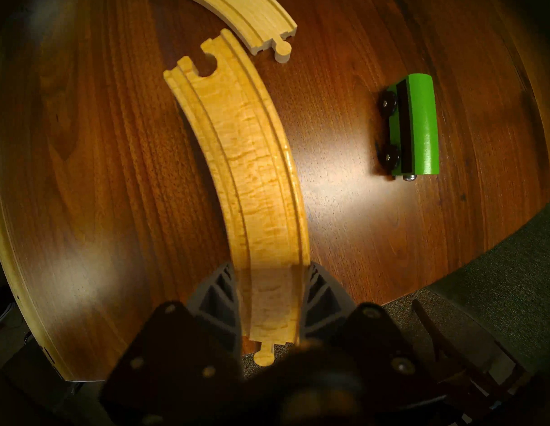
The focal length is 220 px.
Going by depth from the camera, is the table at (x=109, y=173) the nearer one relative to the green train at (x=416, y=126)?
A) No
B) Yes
A
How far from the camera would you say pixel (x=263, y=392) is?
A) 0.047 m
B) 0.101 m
A
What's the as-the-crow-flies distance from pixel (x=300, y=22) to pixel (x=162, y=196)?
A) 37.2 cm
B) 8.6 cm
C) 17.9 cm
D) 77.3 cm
C
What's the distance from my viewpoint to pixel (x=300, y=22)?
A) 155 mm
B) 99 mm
A
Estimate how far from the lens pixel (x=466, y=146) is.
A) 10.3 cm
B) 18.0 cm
B
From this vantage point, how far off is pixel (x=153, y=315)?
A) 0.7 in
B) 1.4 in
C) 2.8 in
C
